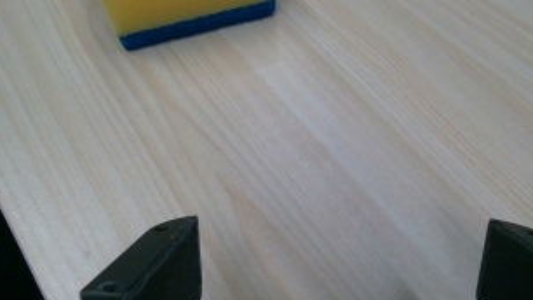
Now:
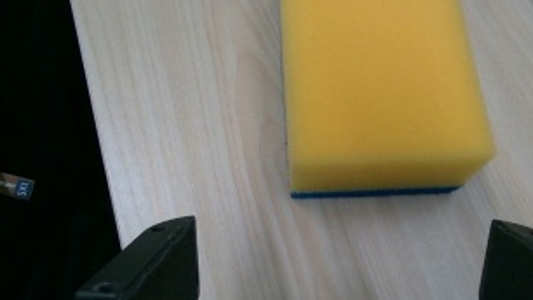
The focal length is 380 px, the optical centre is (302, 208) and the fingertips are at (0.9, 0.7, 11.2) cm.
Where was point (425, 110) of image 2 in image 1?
out of view
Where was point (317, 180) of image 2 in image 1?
[137, 15]
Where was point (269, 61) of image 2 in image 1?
out of view
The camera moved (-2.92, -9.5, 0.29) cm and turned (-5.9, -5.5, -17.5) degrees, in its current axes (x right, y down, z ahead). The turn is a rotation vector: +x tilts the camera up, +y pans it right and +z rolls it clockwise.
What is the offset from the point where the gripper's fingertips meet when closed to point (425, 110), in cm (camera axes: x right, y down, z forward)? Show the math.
In image 1: out of view, so can't triangulate
Depth ≈ 12.9 cm
Right of the camera = (x − centre x) × depth / focal length = (425 − 302) × 12.9 / 380 = 4.2 cm
Down from the camera = (y − centre y) × depth / focal length = (110 − 208) × 12.9 / 380 = -3.3 cm
Offset = (right, down, depth) − fingertips = (4.2, -3.3, 12.9) − (0.9, 0.7, 11.2) = (3.3, -4.0, 1.7) cm
Would the fingertips close on that exact spot? no
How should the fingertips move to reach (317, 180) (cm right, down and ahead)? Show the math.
In image 1: (137, 15)
Lens distortion: small
Without the rotation = (137, 15) rotated by (5.9, 5.5, 17.5) degrees = (242, -68)
Parallax in y = -68 − 180 = -248 px
Pixels from centre = -68 − 208 = -276 px
Depth = (focal length × move down − pixels from centre × move ahead) / parallax = (380 × (-9.5) − (-276) × 0.29) / (-248) = (-3610 − (-80.04)) / (-248) = -3529.96 / (-248) = 14.2 cm
Right of the camera = (x − centre x) × depth / focal length = (317 − 302) × 14.2 / 380 = 0.6 cm
Down from the camera = (y − centre y) × depth / focal length = (180 − 208) × 14.2 / 380 = -1.0 cm
Offset = (right, down, depth) − fingertips = (0.6, -1.0, 14.2) − (0.9, 0.7, 11.2) = (-0.3, -1.7, 3.0) cm
Would the fingertips close on that exact spot? no
